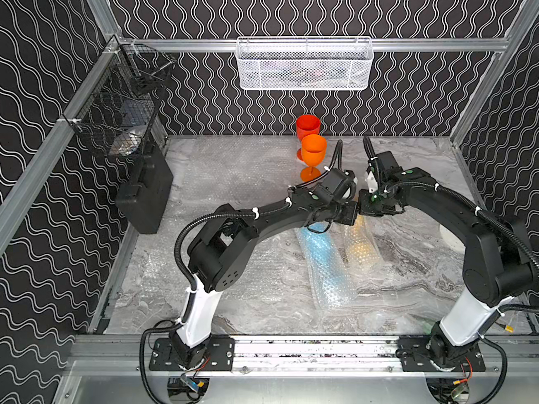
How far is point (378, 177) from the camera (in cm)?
76.7
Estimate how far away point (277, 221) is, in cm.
58.9
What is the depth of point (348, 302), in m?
0.837
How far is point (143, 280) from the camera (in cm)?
86.9
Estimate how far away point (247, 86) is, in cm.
93.5
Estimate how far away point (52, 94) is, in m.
0.704
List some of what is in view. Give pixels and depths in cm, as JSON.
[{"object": "orange plastic wine glass", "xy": [314, 146], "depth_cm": 102.7}, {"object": "bubble wrapped orange glass", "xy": [278, 280], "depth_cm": 87.8}, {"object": "red plastic wine glass", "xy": [307, 124], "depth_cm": 107.4}, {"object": "black wire mesh basket", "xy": [116, 115], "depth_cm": 95.5}, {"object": "black speaker box", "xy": [143, 200], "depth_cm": 83.0}, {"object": "white wire mesh basket", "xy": [279, 63], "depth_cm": 61.0}]
